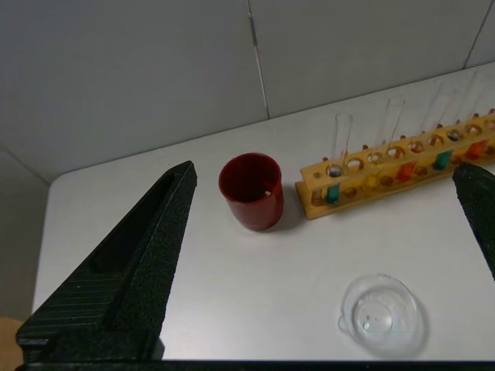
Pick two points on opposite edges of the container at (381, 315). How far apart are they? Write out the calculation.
True size ≈ 9.4 cm
Edge pixels: (365, 347), (405, 285)
Apparent size = √((405 - 365)² + (347 - 285)²) = 74 px
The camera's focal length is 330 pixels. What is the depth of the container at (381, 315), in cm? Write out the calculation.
Distance from the camera = focal length × true size / apparent size = 330 × 9.4 / 74 = 41.9 cm
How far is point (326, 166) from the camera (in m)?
0.447
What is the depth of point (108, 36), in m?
0.425
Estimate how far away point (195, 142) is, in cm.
60.6
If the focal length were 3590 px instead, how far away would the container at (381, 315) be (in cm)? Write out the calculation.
Distance from the camera = focal length × true size / apparent size = 3590 × 9.4 / 74 = 456.0 cm
